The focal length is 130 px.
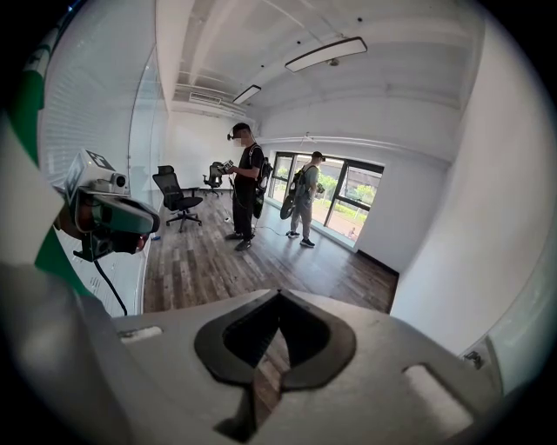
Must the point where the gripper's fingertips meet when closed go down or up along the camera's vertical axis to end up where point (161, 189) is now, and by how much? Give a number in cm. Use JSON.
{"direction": "up", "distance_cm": 59.9}

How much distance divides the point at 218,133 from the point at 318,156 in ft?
12.567

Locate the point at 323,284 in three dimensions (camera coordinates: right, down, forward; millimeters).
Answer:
(526, 770, 1516)

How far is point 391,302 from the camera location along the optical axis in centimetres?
126.4

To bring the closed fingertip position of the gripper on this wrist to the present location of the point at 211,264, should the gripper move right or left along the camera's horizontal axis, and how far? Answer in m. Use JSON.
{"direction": "left", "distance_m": 0.837}

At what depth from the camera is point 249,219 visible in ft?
5.832

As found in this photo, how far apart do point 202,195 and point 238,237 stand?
2.755 meters

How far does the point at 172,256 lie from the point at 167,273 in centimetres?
29.0

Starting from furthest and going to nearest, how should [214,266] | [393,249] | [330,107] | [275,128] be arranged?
[275,128], [330,107], [393,249], [214,266]

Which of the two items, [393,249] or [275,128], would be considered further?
[275,128]

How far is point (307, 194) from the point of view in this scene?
6.729 ft

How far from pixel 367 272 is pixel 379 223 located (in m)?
0.887

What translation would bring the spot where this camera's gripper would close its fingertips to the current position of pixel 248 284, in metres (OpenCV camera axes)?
(-0.342, 0.609, 1.210)

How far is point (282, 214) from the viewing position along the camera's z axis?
7.667 ft

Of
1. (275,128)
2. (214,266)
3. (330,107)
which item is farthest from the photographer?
(275,128)

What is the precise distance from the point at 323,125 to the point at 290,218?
7.774 feet

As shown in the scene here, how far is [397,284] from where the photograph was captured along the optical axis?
155.0 centimetres

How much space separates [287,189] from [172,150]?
3.897m

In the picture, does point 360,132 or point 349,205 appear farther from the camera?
point 349,205

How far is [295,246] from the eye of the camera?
2.235 meters

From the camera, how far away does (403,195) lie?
1.680 m

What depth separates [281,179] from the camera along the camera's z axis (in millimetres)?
4336

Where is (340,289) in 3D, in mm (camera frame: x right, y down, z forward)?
(746, 839, 1467)

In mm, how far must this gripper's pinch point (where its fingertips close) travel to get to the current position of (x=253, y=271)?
1540

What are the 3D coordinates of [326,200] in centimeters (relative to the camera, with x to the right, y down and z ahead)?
(113.3, -56.4, 314.6)

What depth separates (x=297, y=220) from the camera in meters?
2.416

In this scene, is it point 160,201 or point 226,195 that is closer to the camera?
point 160,201
